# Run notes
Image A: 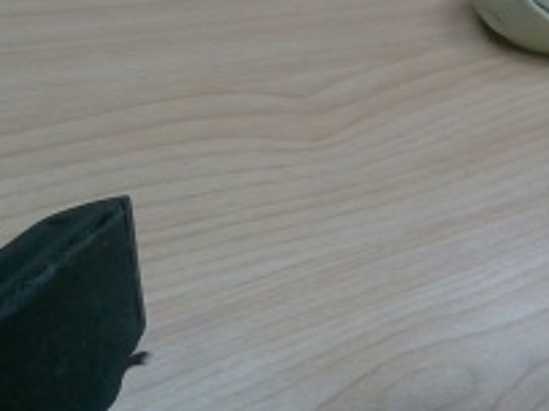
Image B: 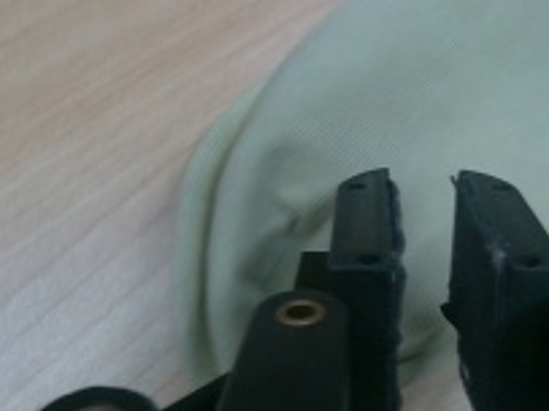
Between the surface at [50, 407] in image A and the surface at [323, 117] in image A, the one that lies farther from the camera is the surface at [323, 117] in image A.
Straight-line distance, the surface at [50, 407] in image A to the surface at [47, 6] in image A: 23.5 centimeters.
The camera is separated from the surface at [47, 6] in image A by 26.8 centimeters.
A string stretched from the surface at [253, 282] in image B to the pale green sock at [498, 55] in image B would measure 8.2 centimeters.
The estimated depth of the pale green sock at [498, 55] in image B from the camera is 13.7 centimeters.
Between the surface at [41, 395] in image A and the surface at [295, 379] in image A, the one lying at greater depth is the surface at [295, 379] in image A.
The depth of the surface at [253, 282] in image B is 11.0 centimeters.
